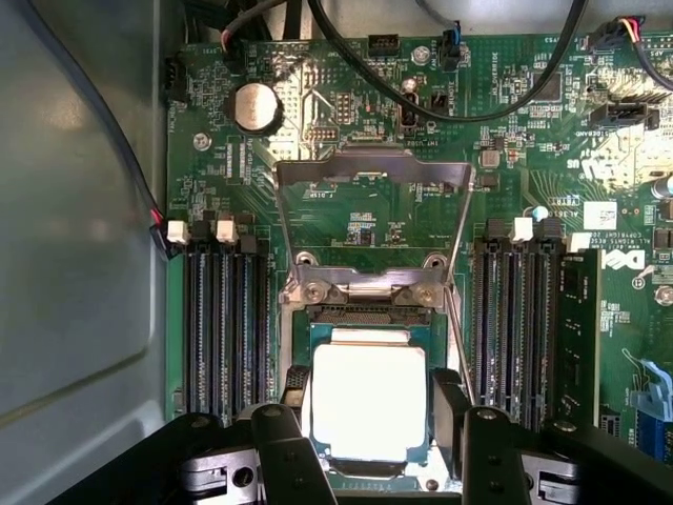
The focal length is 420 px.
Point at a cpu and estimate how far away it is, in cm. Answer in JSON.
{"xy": [369, 399], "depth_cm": 14.2}
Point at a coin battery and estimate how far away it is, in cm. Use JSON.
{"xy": [256, 107], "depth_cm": 17.5}
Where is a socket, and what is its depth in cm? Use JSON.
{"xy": [363, 286], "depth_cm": 17.1}
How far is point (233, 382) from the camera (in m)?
0.18
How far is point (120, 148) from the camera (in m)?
0.15
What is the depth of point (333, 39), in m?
0.14
